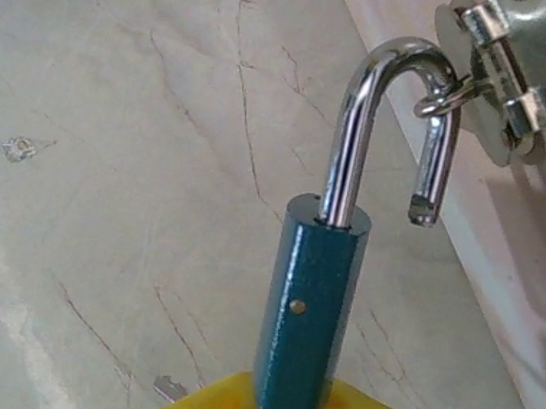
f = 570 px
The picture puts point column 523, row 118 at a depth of 62 mm.
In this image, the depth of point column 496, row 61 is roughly 62 mm.
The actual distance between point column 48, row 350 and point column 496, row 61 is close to 112 mm.
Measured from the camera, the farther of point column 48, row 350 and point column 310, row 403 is point column 48, row 350.
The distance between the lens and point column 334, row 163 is 65 mm.
